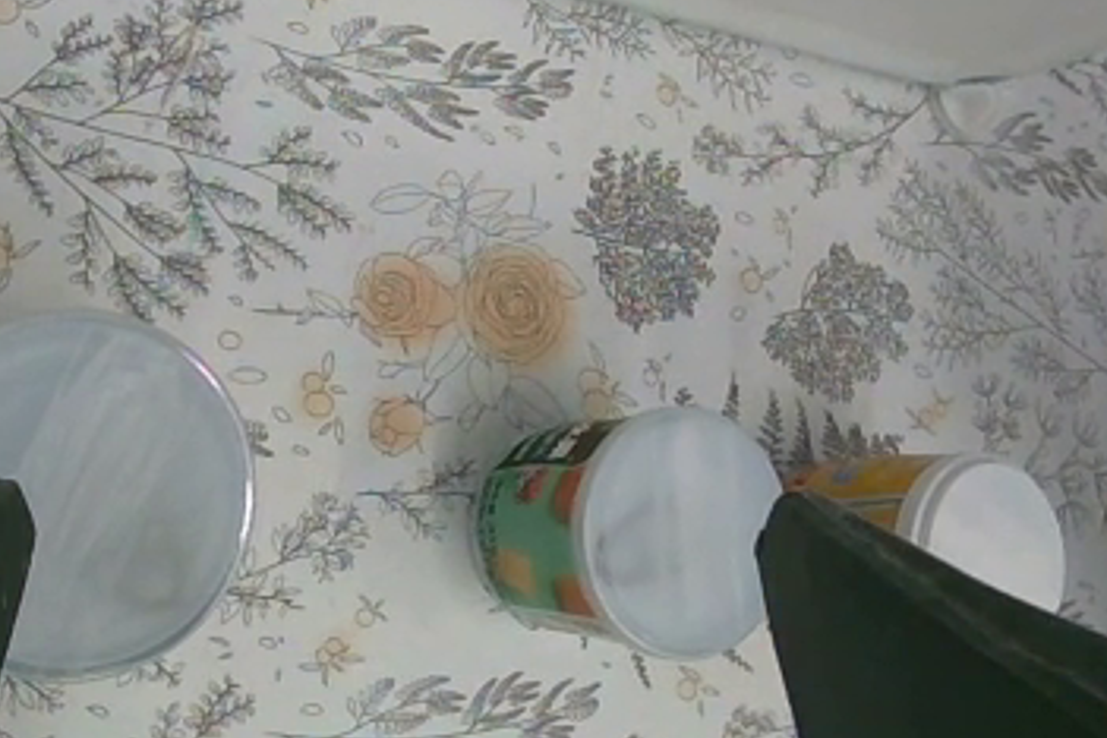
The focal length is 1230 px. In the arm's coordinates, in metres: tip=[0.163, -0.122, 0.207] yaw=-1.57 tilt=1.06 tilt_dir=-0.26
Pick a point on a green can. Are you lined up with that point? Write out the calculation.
Green can: pixel (616, 528)
Where the gripper would land if lowered straight down: (153, 519)
Error right in the picture ≈ 0.127 m
Error up in the picture ≈ -0.002 m
Picture right, in the arm's axes = (cos(yaw), sin(yaw)) = (cos(-1.57), sin(-1.57)) = (0.001, -1.000)
Picture up, in the arm's axes = (-sin(yaw), cos(yaw)) = (1.000, 0.001)
Move = error right × picture right + error up × picture up = 0.127 × (0.001, -1.000) + (-0.002) × (1.000, 0.001) = (-0.002, -0.127) m
New position = tip + move = (0.163, -0.122) + (-0.002, -0.127) = (0.161, -0.249) m
Length of the move = √((-0.002)² + (-0.127)²) = 0.127 m
Lined up (within 0.02 m)? 0.127 ≥ 0.02, so no
